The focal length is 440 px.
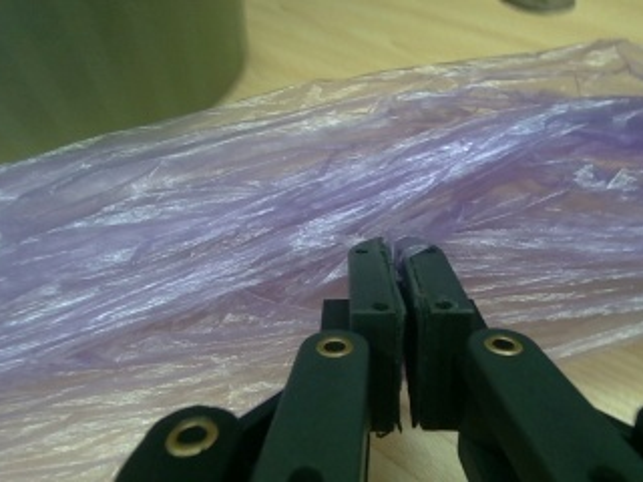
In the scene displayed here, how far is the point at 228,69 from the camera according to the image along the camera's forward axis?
20.8cm

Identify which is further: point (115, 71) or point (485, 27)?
point (485, 27)

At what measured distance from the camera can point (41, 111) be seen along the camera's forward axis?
0.176 m

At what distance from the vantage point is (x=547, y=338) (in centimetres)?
11.9

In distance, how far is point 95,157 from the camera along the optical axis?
0.185 m

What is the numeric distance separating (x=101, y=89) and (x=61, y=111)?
0.018 metres

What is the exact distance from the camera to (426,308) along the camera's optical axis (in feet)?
0.248

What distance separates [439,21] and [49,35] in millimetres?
193

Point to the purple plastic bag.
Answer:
[232, 231]

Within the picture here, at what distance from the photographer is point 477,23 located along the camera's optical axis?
0.244 metres

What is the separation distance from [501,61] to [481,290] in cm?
14.4

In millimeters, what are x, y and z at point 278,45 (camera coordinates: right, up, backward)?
(-23, 105, -235)

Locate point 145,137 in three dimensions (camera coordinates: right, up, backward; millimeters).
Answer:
(-75, 44, -192)

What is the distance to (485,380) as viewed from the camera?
0.061m

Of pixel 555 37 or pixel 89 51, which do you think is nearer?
pixel 89 51

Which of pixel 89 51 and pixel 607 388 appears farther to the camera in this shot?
pixel 89 51

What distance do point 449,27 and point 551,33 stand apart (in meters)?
0.058

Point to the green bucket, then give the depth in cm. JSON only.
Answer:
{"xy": [81, 69], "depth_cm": 16.8}

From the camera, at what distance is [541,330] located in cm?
12.1
